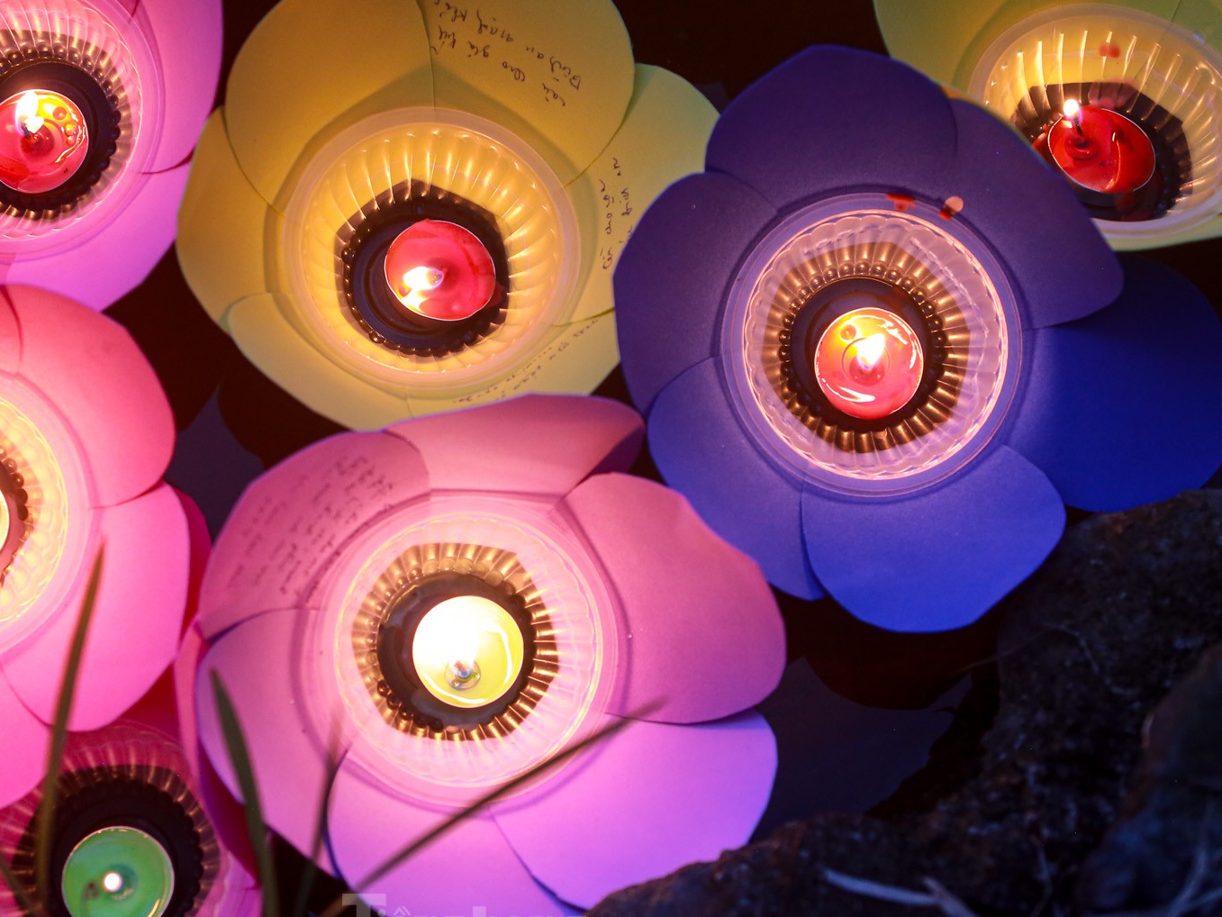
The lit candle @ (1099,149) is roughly 0.040 m across.
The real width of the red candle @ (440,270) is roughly 0.041 m.
